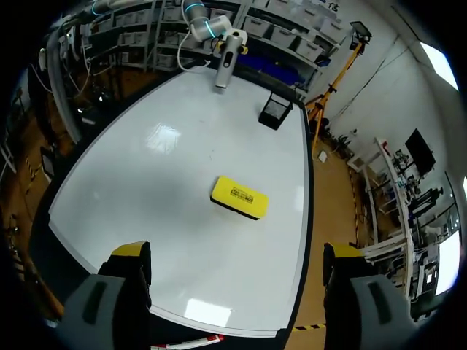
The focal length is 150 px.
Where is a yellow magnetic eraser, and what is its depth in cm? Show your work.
Pixel: (230, 195)
Opposite edges: (214, 187), (266, 211)
Size in pixels = √((266 − 214)² + (211 − 187)²) = 57 px
Actual size ≈ 11.0 cm
Depth = focal length × actual size / size in pixels = 150 × 11.0 / 57 = 28.9 cm
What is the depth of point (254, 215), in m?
0.282
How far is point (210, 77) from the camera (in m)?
0.572
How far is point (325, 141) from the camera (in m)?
2.174
